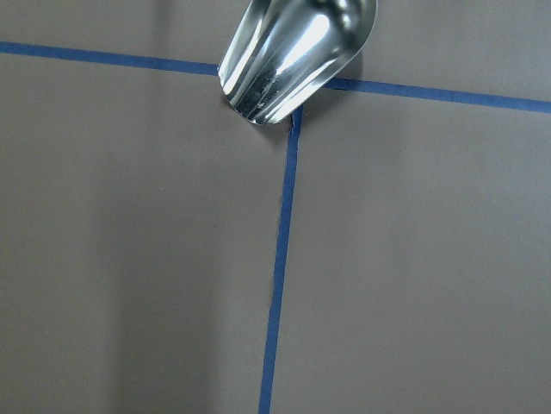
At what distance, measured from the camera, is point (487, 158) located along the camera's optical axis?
360mm

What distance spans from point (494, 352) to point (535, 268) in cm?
8.5

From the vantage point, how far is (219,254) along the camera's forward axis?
360 millimetres

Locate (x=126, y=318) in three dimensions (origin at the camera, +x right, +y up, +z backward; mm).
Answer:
(-135, -102, -360)

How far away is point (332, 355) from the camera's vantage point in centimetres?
36.1

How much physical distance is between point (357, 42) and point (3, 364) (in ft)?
1.384

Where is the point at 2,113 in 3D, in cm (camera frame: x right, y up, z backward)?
(-24.6, 8.3, -35.6)

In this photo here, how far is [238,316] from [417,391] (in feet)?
0.578

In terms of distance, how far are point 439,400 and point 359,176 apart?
0.217 metres

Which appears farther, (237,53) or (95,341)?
(95,341)

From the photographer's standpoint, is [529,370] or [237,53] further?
[529,370]

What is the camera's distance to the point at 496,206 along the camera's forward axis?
0.360 m

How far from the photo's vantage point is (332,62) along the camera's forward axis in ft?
1.081

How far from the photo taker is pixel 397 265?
361 millimetres

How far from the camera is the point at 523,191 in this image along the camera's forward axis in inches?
14.18

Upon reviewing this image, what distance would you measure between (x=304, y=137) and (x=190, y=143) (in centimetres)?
10.2

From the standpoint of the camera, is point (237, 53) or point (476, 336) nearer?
point (237, 53)

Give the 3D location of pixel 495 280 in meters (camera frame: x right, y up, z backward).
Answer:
(0.199, -0.068, -0.361)

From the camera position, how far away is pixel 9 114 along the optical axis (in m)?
0.356

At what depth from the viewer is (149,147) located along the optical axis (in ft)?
1.173

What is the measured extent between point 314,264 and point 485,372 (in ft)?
0.608
